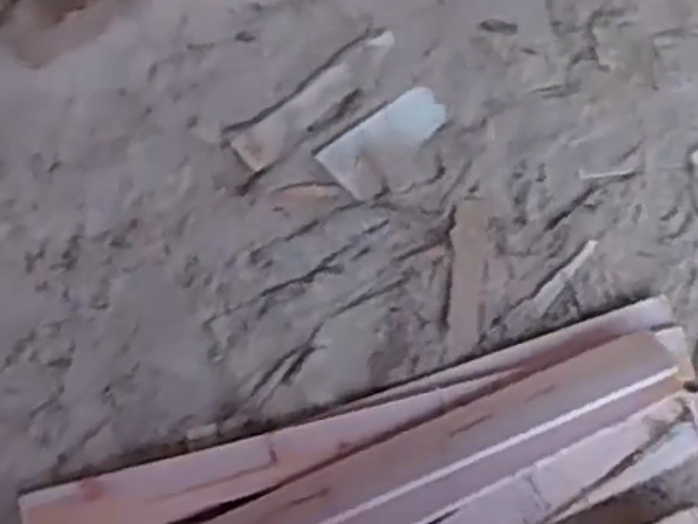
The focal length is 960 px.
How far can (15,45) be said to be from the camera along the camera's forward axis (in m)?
1.81

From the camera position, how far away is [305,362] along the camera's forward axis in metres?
1.72

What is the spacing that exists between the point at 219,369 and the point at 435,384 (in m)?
0.40

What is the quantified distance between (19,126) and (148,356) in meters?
0.51

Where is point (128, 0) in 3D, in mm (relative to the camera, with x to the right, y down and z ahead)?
(-424, -500, 1871)

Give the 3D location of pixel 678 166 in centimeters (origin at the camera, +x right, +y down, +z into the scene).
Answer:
(62.8, -18.1, 182.6)

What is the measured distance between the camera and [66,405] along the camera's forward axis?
1745 mm

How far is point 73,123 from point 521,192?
0.86 m

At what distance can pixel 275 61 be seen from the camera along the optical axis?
6.183 ft

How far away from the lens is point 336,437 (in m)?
1.62

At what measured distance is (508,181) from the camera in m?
1.82

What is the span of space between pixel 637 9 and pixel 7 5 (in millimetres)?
1200

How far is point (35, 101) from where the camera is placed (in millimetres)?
1843

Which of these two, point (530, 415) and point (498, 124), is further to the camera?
point (498, 124)

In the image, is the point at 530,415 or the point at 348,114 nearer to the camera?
the point at 530,415

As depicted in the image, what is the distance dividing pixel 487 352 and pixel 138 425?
25.45 inches

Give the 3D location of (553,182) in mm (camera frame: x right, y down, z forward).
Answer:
(387, -148, 1817)

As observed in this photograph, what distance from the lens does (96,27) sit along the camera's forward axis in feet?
6.11

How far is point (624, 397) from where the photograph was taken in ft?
5.13

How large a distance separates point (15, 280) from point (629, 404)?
1.12 m
